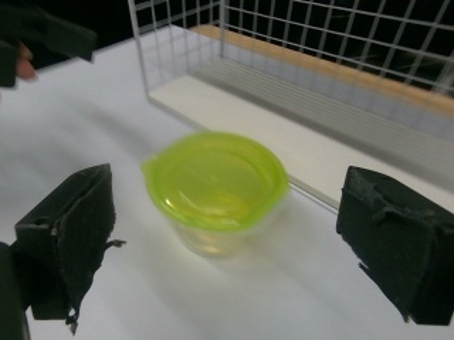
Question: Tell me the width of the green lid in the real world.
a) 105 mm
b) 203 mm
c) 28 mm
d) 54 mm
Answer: a

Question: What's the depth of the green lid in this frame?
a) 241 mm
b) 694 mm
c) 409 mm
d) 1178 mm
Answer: a

